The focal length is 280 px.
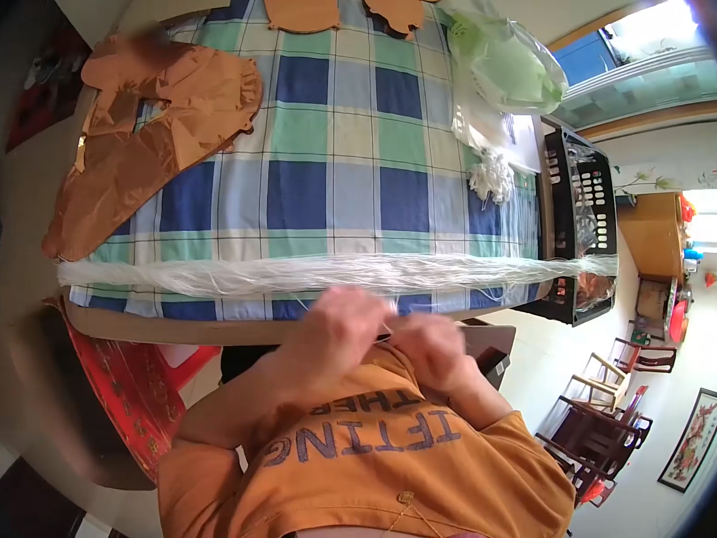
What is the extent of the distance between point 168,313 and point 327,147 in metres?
0.30

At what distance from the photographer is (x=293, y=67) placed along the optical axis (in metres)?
0.31

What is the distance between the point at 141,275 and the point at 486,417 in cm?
49.2

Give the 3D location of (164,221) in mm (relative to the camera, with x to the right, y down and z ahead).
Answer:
(-239, -59, 277)

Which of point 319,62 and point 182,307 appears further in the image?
point 319,62

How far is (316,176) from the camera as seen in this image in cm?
33.9

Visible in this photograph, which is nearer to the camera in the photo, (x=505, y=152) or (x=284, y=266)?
(x=284, y=266)

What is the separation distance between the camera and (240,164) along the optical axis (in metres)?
0.30

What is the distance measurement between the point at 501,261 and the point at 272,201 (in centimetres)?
37.0

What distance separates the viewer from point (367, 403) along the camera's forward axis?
0.946 ft

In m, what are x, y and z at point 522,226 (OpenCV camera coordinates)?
(0.314, -0.080, 0.453)

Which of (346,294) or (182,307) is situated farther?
(182,307)

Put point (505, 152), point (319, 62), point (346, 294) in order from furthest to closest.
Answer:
point (505, 152) → point (319, 62) → point (346, 294)

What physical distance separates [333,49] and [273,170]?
22.8 cm

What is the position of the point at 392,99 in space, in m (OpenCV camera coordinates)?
(0.054, -0.257, 0.359)

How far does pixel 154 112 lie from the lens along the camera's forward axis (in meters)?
0.26

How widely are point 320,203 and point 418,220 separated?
0.460 ft

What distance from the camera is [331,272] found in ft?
1.11

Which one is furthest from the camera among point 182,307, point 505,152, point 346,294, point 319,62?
point 505,152

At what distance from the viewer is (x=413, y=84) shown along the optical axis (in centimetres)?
36.9

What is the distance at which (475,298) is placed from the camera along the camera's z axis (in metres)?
0.42

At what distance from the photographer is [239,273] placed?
11.78 inches

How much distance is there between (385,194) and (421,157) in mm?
85
